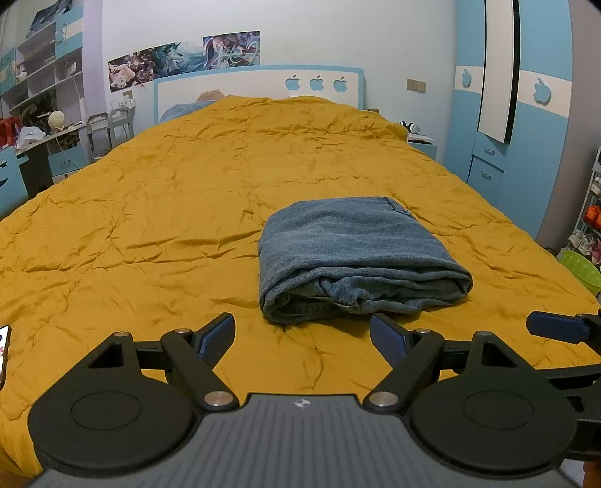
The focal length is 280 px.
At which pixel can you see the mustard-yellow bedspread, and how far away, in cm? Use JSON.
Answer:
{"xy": [169, 210], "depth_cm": 60.5}

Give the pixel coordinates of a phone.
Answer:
(4, 349)

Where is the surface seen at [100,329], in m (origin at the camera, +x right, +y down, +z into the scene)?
(-0.260, 0.099, 0.281)

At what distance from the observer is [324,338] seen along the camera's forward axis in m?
0.273

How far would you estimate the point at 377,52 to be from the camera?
1.693 m

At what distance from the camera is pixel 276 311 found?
0.302 meters

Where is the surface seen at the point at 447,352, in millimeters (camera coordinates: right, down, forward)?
(52, 36, 87)

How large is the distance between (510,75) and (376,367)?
191.6 centimetres

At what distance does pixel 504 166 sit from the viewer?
143.2 cm

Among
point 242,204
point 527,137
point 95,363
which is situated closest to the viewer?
point 95,363

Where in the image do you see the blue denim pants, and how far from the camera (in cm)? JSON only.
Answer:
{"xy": [357, 259], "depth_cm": 29.6}

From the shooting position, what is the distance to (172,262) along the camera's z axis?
0.434 m

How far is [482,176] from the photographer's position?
1693mm

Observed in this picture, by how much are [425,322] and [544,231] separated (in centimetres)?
162.2

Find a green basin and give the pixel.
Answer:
[582,268]

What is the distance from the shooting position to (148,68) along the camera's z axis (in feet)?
5.238

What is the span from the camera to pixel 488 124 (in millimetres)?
1490

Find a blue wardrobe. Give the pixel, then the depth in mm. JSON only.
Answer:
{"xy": [526, 113], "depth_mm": 1113}

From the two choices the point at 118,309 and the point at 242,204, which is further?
the point at 242,204

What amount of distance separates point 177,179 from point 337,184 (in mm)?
498

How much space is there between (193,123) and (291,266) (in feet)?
4.496

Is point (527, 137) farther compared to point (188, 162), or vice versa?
point (527, 137)
